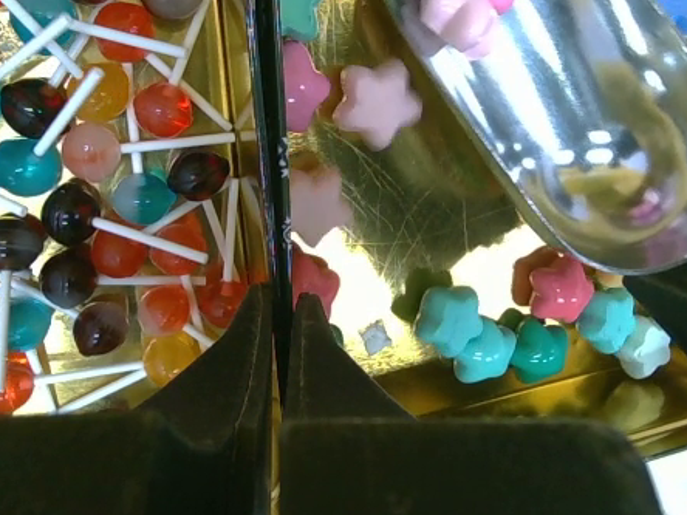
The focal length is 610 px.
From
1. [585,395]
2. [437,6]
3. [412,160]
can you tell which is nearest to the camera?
[437,6]

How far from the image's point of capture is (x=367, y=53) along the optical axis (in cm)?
17.3

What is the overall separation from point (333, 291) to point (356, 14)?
0.080 meters

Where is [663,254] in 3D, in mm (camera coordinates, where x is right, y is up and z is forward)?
(84, 1, 162)

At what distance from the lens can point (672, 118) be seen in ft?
0.534

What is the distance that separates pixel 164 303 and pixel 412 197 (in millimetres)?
84

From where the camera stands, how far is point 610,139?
16.7 centimetres

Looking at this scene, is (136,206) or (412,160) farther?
(412,160)

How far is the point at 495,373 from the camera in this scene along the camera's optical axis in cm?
21.7

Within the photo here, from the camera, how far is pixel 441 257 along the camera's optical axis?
0.207m

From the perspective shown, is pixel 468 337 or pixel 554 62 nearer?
pixel 554 62

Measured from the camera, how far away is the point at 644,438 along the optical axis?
233mm

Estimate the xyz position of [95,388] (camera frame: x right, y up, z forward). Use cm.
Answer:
(-7.4, -3.9, 17.9)

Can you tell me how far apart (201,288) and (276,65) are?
8.7 cm

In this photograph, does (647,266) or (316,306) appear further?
(647,266)

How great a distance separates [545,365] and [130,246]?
14.8 cm

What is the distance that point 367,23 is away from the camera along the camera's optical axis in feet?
0.560

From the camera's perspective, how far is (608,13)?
0.162 meters

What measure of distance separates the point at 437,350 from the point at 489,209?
5.1cm

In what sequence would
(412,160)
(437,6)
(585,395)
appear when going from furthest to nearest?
1. (585,395)
2. (412,160)
3. (437,6)

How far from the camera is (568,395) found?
237mm

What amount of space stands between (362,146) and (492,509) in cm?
15.9

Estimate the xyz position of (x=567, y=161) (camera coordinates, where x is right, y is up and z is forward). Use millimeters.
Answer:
(62, 27, 170)
